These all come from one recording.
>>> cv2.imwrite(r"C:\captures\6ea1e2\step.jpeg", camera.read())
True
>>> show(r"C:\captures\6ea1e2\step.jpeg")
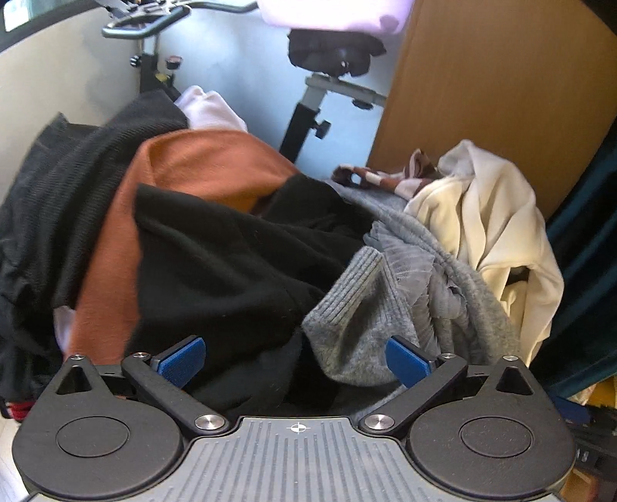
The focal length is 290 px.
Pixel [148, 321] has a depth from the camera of 16.1 cm.
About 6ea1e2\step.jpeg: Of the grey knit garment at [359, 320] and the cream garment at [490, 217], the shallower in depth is the grey knit garment.
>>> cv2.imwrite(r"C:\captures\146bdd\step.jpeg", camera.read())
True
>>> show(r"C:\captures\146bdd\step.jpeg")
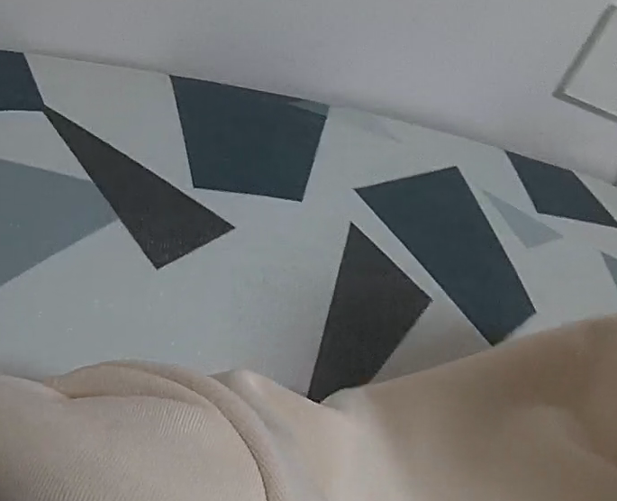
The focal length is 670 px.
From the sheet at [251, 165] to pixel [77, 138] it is 10.2 cm.
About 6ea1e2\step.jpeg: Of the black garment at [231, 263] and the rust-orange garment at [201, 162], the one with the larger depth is the rust-orange garment.
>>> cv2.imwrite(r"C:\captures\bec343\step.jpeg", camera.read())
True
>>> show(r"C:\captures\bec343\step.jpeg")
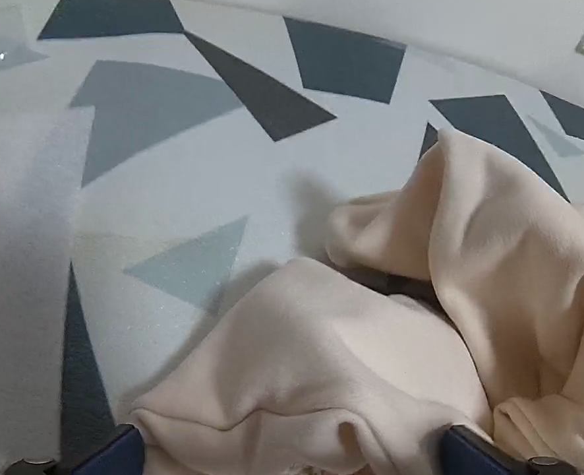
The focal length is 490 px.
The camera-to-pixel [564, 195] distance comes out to 33.5 cm.
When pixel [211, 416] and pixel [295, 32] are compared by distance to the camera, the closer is pixel [211, 416].
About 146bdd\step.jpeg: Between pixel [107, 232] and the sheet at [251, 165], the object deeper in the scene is the sheet at [251, 165].
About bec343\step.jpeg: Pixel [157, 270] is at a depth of 20.1 cm.
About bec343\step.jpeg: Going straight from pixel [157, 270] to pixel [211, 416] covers 8.2 cm.
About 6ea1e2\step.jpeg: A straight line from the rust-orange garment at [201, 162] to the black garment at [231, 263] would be 11.2 cm long.
